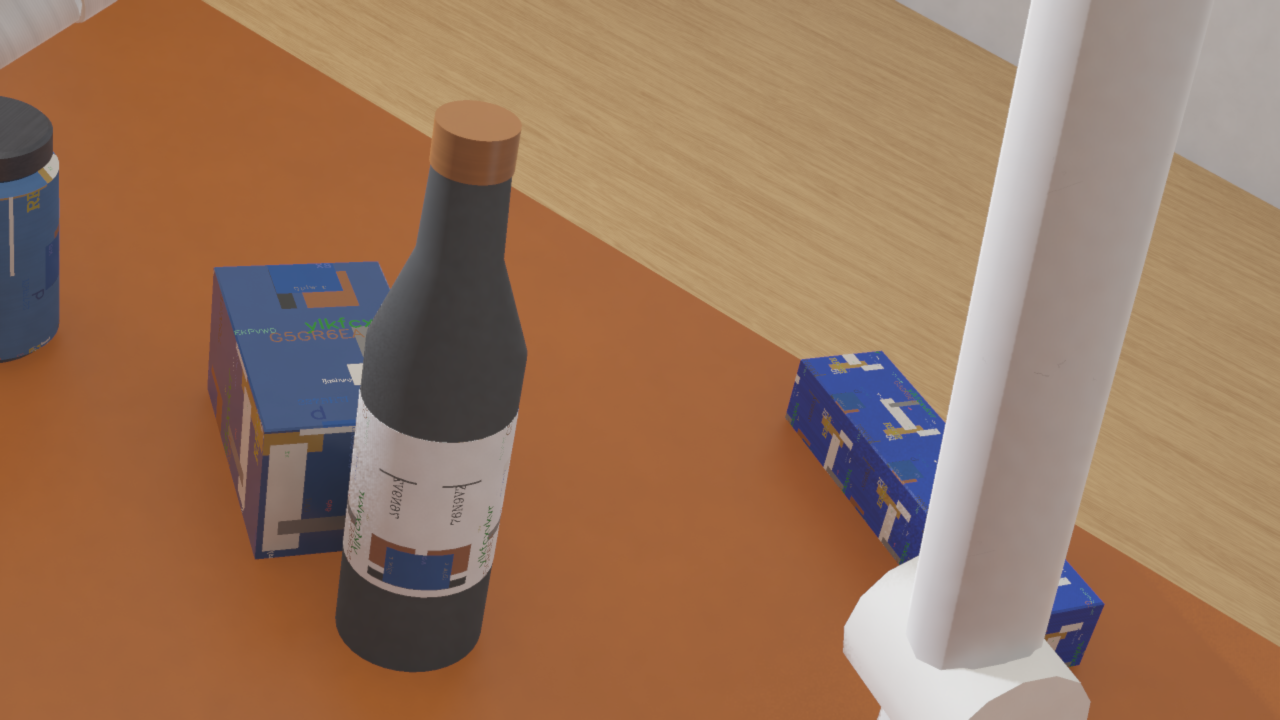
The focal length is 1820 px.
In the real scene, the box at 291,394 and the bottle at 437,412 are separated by 118 millimetres, point to point.
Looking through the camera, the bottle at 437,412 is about 655 millimetres away.
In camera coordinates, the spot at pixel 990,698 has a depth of 570 millimetres.
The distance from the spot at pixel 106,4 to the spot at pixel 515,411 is 323 millimetres.
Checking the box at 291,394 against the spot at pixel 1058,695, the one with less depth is the spot at pixel 1058,695.
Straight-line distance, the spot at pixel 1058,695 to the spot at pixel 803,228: 2192 millimetres.
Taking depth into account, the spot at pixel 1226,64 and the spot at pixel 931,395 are 1071 millimetres apart.
